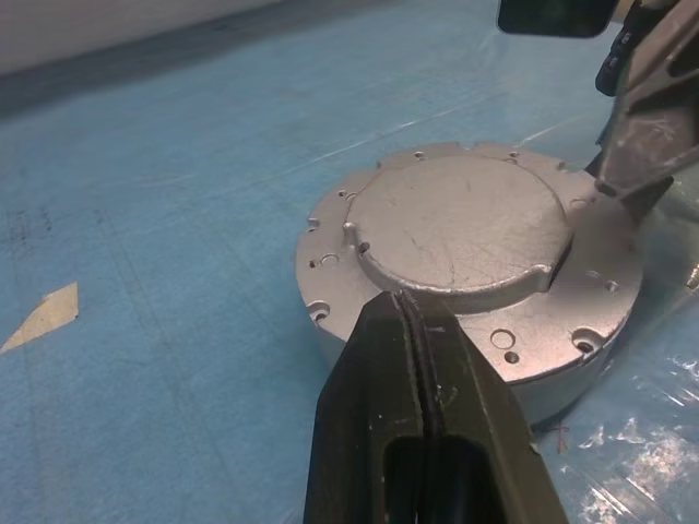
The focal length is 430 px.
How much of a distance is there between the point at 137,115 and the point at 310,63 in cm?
15.4

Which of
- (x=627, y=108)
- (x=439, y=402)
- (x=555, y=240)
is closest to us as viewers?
(x=439, y=402)

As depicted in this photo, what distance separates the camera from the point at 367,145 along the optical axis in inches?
10.17

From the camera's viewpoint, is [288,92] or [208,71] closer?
[288,92]

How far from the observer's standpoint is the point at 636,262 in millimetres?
116

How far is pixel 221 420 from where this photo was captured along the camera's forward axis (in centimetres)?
13.4

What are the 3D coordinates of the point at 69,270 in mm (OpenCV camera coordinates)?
(-129, 2, 197)

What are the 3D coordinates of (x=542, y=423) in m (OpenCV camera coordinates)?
(0.057, 0.047, 0.127)

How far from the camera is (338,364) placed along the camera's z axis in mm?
72

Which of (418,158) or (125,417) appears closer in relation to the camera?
(125,417)

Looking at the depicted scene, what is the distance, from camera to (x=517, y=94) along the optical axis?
0.293m

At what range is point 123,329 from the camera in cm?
16.6

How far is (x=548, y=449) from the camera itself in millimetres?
122

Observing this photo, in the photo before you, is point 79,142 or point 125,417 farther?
point 79,142

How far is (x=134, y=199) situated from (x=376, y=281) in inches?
6.99

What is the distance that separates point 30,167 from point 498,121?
0.997ft

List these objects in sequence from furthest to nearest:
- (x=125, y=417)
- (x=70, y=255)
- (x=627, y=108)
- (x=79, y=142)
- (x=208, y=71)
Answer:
(x=208, y=71)
(x=79, y=142)
(x=70, y=255)
(x=125, y=417)
(x=627, y=108)

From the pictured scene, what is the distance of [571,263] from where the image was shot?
0.384ft

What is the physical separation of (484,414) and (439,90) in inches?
11.77

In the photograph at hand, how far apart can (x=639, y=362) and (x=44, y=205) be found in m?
0.295

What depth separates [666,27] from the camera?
0.089m

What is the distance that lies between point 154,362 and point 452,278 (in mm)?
109

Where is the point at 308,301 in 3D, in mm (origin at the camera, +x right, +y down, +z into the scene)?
(-12, 10, 120)
